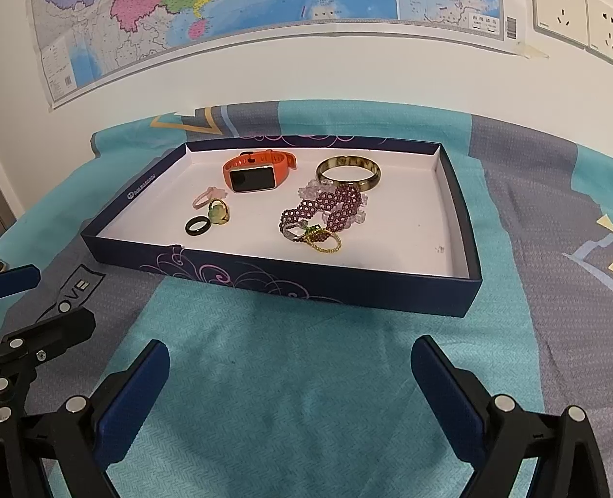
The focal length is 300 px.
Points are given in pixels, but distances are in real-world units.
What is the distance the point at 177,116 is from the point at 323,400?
463 mm

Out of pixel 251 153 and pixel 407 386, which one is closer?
pixel 407 386

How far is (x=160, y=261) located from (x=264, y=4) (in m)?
0.347

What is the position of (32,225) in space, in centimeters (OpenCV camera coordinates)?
(-39.7, -3.9, 29.8)

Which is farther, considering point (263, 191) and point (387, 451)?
point (263, 191)

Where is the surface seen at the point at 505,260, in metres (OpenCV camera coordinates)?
(0.145, 0.007, 0.183)

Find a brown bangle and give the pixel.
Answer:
[348,173]

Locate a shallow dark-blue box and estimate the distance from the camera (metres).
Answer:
(287, 282), 0.169 metres

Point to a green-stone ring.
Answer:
(218, 213)

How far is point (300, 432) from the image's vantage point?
4.65 inches

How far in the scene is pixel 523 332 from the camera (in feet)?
0.457

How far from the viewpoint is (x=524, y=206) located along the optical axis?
8.84 inches

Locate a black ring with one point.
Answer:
[196,226]

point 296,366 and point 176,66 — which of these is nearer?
point 296,366

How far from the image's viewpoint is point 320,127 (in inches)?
14.60

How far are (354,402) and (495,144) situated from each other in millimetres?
348

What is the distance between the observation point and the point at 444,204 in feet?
0.778

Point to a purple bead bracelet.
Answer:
[329,209]

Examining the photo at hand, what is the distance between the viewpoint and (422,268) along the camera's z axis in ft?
0.610

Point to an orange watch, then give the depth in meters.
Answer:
[256, 173], 0.263 meters

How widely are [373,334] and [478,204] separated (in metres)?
0.165

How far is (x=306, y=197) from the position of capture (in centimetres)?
24.8

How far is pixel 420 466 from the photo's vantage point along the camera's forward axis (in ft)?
0.323
